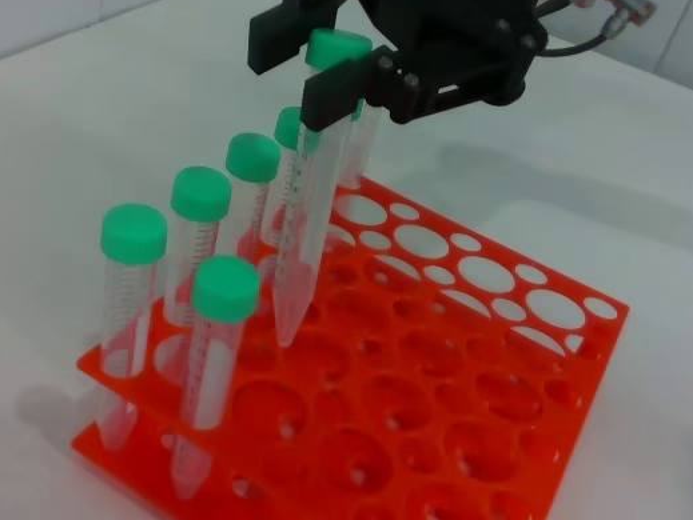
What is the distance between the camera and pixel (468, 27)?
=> About 26.3 centimetres.
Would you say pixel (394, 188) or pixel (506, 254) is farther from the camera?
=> The more distant is pixel (394, 188).
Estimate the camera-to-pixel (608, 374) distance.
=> Roughly 45.5 centimetres from the viewpoint.
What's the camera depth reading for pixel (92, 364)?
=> Approximately 29.6 centimetres.
